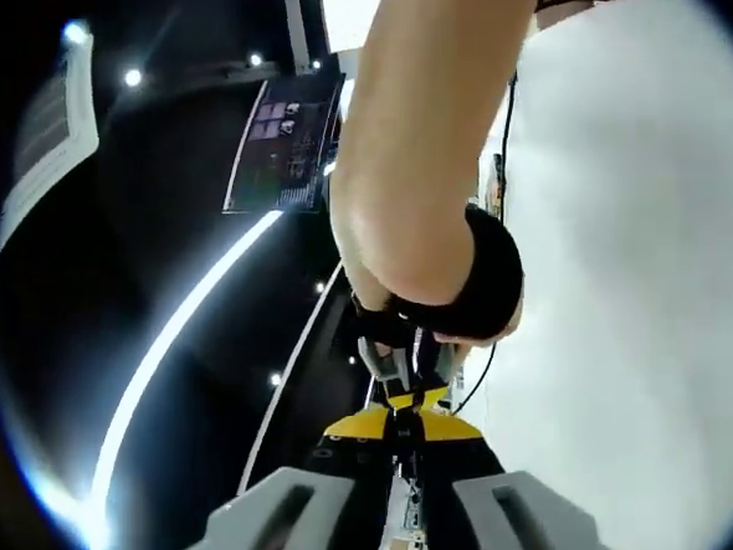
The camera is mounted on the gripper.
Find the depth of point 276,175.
Point 276,175 sits about 791 millimetres away.
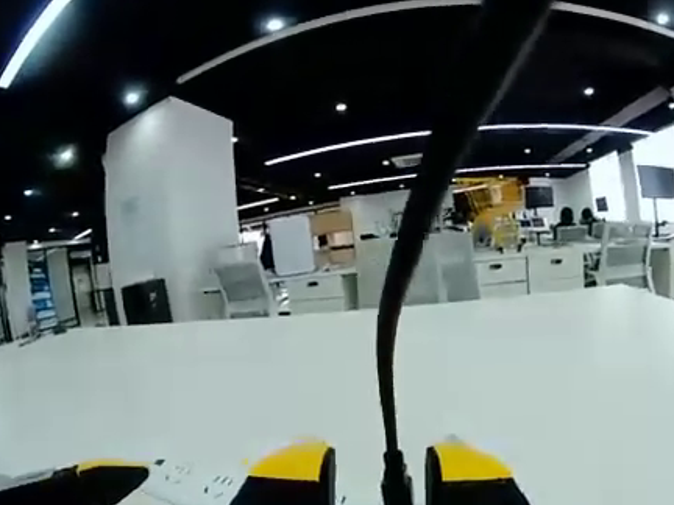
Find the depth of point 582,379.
Point 582,379 sits about 237 millimetres away.
